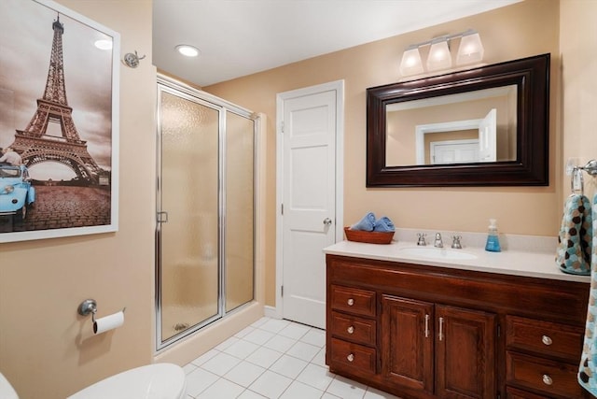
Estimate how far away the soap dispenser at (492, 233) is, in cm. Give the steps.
Edge pixels: (493, 218), (493, 252)
Physical size ≈ 21.7 cm
Size in pixels = 252 - 218 = 34 px
Focal length ≈ 260 px
Depth = focal length * physical size / size in pixels = 260 * 21.7 / 34 = 165.9 cm
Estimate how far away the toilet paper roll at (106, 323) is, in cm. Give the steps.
Edge pixels: (92, 328), (124, 317)
Physical size ≈ 16.9 cm
Size in pixels = sqrt((124 - 92)^2 + (328 - 317)^2) = 34 px
Depth = focal length * physical size / size in pixels = 260 * 16.9 / 34 = 129.2 cm
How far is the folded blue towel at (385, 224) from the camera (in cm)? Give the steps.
Edge pixels: (373, 228), (395, 228)
Physical size ≈ 16.2 cm
Size in pixels = 395 - 373 = 22 px
Depth = focal length * physical size / size in pixels = 260 * 16.2 / 22 = 191.5 cm
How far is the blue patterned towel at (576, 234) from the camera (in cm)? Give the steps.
Edge pixels: (576, 193), (572, 274)
Physical size ≈ 37.7 cm
Size in pixels = sqrt((576 - 572)^2 + (274 - 193)^2) = 81 px
Depth = focal length * physical size / size in pixels = 260 * 37.7 / 81 = 121.0 cm
